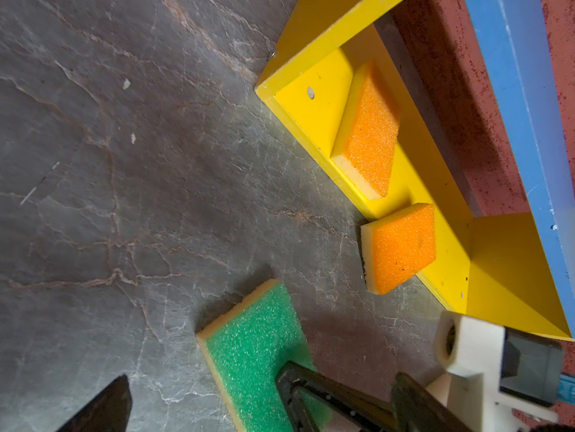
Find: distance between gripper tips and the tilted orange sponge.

10.1 inches

